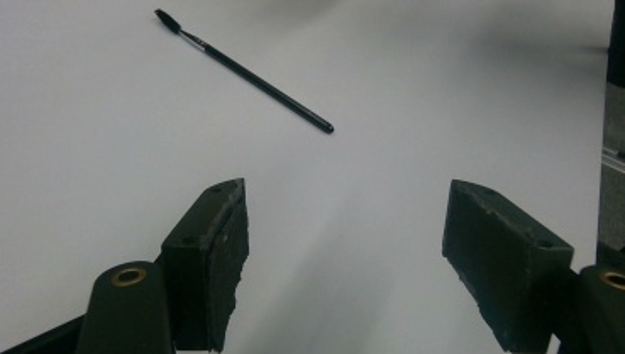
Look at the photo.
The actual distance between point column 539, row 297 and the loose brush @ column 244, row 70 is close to 231 mm.
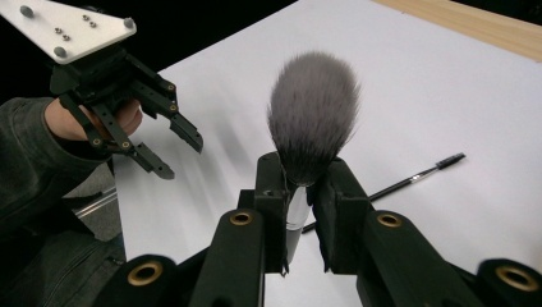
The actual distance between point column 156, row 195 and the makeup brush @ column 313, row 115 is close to 310 mm.
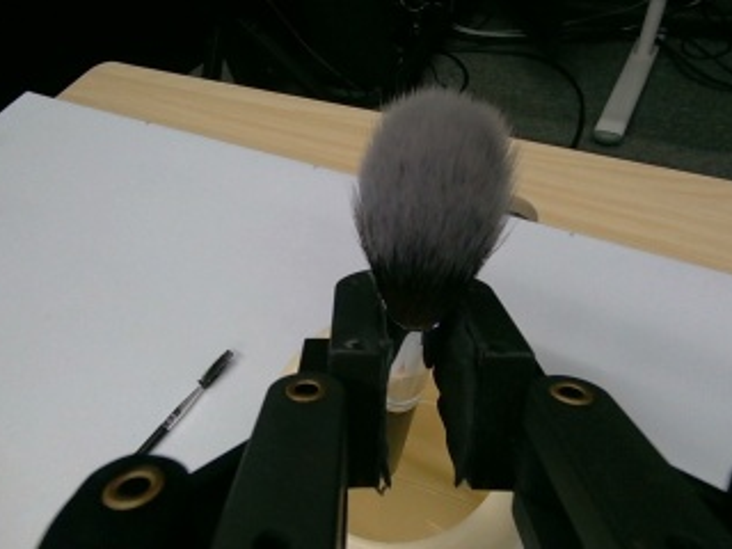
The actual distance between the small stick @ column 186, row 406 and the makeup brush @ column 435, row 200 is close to 263 mm.
